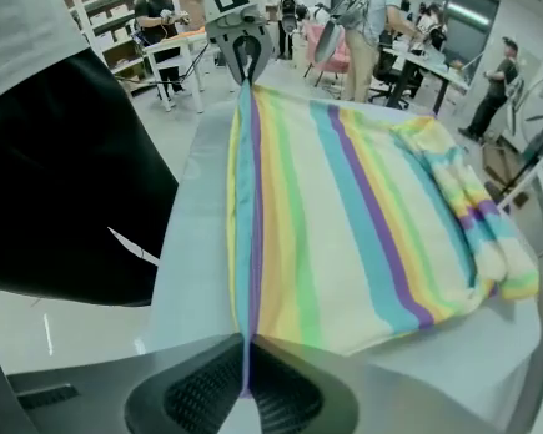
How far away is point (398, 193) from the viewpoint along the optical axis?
0.845 feet

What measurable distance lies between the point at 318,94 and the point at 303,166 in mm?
2601

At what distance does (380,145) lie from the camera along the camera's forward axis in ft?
1.083

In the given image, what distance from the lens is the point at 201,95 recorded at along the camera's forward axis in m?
2.285

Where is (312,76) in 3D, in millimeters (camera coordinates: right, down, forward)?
(704, -2287, 2792)

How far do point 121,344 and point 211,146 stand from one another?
112.3cm

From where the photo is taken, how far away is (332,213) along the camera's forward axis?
0.727 ft

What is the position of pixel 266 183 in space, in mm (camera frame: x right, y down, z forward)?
(-6, -42, 243)

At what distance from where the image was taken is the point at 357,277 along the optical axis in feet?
0.573

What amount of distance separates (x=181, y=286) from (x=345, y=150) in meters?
0.314

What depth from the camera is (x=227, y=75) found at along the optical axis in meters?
2.794

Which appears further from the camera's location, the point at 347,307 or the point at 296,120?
the point at 296,120

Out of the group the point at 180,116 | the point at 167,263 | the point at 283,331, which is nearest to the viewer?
the point at 283,331

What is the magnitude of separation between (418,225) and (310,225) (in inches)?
6.16

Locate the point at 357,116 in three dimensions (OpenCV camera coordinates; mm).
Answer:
(177, -207, 362)

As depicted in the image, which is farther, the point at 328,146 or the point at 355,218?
the point at 328,146

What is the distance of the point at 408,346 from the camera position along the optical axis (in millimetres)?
148

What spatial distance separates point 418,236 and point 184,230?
0.298 meters

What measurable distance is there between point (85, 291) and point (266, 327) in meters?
0.383

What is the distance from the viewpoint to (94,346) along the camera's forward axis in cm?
64.8

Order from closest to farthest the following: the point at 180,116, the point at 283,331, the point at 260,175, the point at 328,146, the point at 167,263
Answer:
the point at 283,331
the point at 167,263
the point at 260,175
the point at 328,146
the point at 180,116

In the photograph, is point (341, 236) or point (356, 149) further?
point (356, 149)

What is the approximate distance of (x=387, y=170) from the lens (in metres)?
0.289
